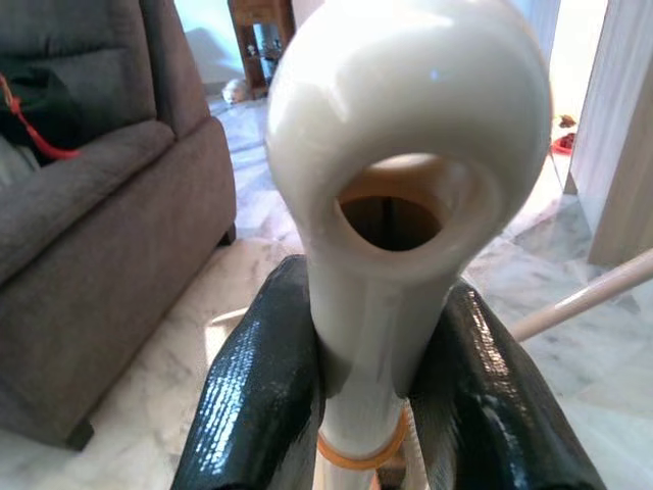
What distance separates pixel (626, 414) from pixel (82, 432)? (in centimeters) Around 115.0 cm
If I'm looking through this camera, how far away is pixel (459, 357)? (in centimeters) Around 6.2 cm
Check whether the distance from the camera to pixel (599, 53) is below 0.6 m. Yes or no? No
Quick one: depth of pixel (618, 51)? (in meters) Around 1.011 m
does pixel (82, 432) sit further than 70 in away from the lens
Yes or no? No
